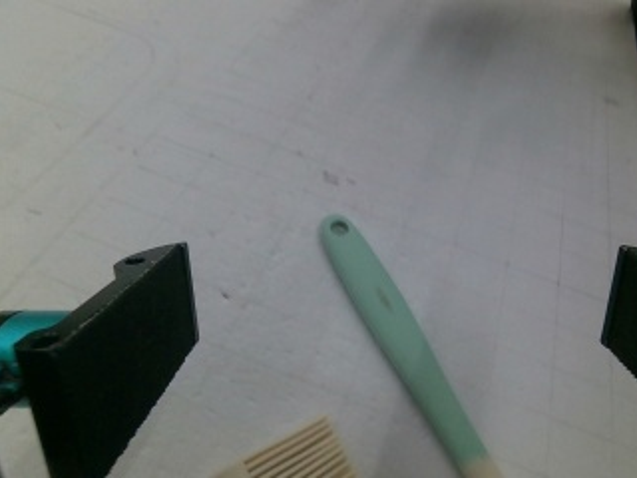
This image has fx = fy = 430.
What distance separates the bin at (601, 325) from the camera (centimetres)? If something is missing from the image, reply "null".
null
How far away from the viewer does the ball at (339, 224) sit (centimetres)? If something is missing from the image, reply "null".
null
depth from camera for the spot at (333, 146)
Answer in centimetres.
The distance between the lens and the spot at (333, 146) is 21.8 cm.
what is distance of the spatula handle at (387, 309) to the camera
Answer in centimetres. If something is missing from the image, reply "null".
The spatula handle at (387, 309) is at a depth of 16.4 cm.
